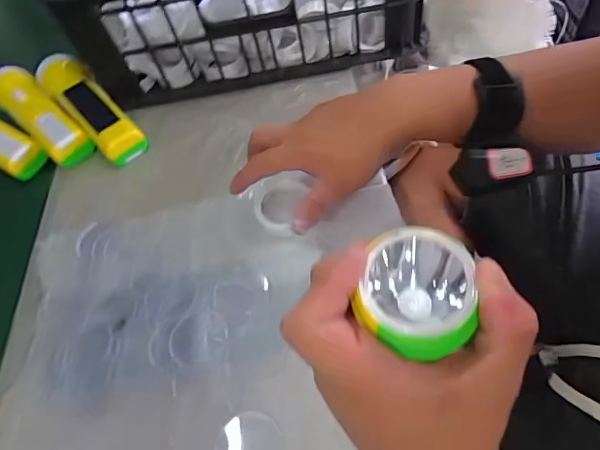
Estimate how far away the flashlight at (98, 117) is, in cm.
47.0
